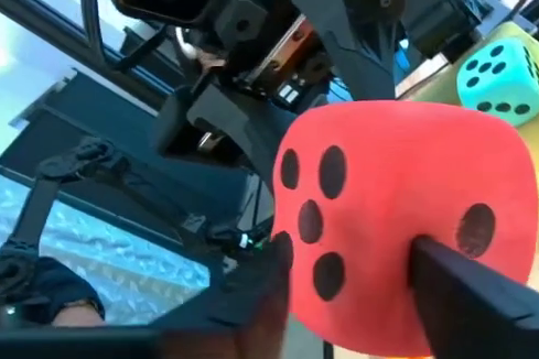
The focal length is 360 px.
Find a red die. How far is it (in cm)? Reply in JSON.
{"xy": [398, 171], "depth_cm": 9.4}
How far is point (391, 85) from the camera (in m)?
0.153
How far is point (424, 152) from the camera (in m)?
0.097
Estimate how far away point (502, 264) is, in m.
0.115
